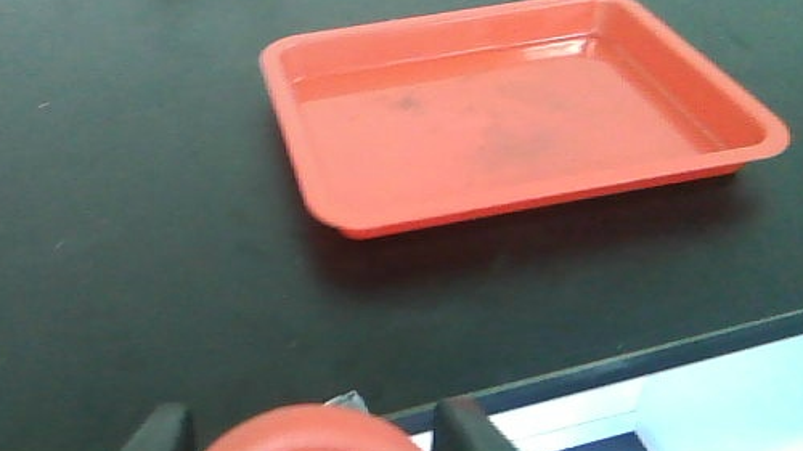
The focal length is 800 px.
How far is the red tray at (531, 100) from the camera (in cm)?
60.8
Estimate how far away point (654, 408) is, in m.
1.235
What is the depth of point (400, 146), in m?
0.607
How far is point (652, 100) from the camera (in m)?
0.637
